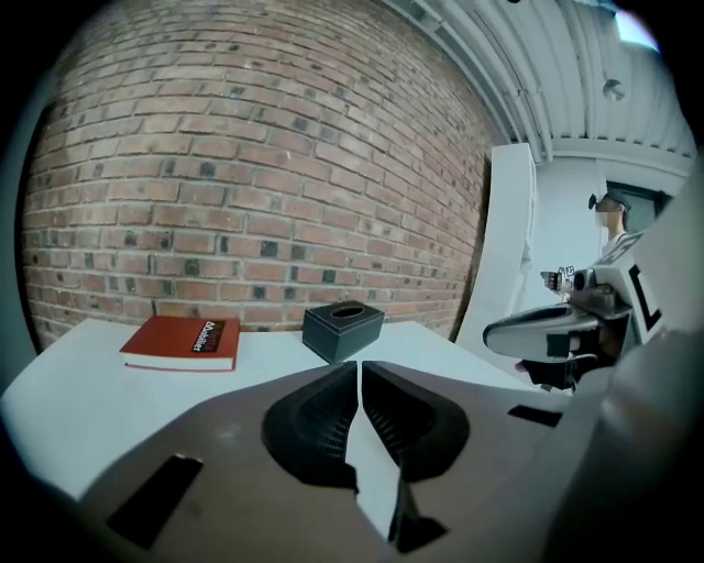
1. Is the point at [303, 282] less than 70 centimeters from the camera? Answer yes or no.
Yes.
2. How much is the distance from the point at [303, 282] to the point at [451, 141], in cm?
Approximately 96.7 centimeters.
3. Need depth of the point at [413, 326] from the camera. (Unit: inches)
Approximately 25.7 inches.
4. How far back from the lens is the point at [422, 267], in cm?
Approximately 70.3 centimeters.
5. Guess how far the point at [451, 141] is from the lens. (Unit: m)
Approximately 0.618 meters.
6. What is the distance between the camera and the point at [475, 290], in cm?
Approximately 90.6 centimeters.
